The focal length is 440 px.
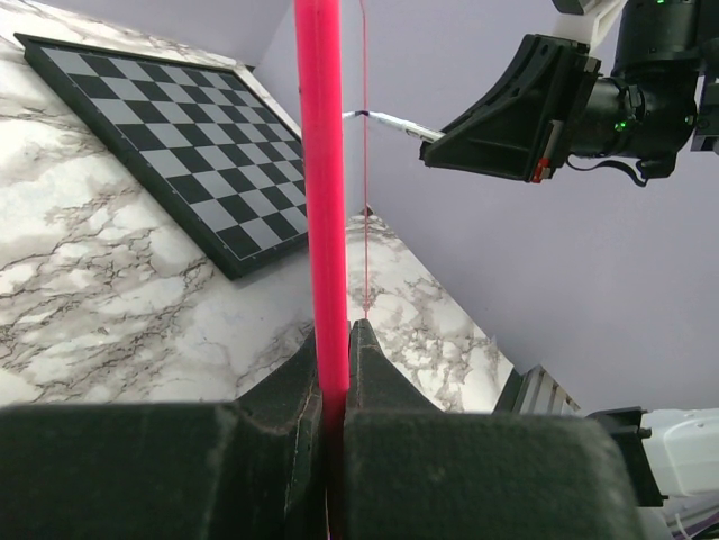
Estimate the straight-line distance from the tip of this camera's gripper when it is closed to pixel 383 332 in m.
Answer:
0.36

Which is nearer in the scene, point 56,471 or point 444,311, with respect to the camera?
point 56,471

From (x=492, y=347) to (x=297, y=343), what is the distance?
1.229 ft

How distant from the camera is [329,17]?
66 millimetres

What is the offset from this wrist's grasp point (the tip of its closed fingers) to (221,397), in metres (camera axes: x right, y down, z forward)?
(-0.096, 0.070, 0.169)

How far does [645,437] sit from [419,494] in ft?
1.38

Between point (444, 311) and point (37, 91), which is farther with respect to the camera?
point (444, 311)

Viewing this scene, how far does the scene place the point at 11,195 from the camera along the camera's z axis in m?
0.32

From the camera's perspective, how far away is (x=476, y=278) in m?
0.72

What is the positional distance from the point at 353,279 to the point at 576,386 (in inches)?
16.38

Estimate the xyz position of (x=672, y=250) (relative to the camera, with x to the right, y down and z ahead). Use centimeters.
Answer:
(42.5, -3.4, 59.7)

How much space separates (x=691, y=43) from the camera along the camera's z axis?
12.81 inches

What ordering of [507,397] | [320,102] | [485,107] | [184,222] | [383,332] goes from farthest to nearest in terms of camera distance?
[507,397], [383,332], [184,222], [485,107], [320,102]

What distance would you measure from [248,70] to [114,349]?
69.4 cm

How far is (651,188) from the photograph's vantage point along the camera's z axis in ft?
1.95

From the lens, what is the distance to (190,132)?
1.588ft

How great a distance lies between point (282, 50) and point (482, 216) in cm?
48.1

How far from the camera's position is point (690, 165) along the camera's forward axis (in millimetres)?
571

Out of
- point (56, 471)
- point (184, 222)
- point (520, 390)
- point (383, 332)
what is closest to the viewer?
point (56, 471)

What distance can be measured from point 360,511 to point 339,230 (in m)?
0.06

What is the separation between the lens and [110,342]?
11.51 inches

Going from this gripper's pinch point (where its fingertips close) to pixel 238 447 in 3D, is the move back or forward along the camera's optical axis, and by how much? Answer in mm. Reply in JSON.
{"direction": "back", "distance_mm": 109}

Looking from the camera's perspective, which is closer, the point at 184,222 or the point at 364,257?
the point at 184,222

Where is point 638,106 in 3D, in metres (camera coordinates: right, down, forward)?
(0.208, -0.127, 0.328)

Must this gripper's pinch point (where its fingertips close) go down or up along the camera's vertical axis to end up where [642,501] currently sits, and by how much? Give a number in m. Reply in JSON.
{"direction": "down", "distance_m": 0.166}

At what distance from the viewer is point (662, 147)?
13.66 inches

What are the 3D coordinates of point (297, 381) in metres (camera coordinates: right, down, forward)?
(-0.014, 0.022, 0.091)
